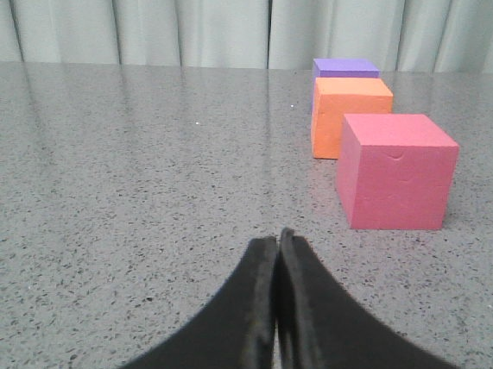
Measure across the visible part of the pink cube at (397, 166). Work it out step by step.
Real size ≈ 8.2 cm
Edge pixels: (397, 114), (397, 228)
Size in the image = 228 - 114 = 114 px
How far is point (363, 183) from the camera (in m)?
0.27
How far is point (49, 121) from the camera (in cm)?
44.7
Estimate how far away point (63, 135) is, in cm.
41.3
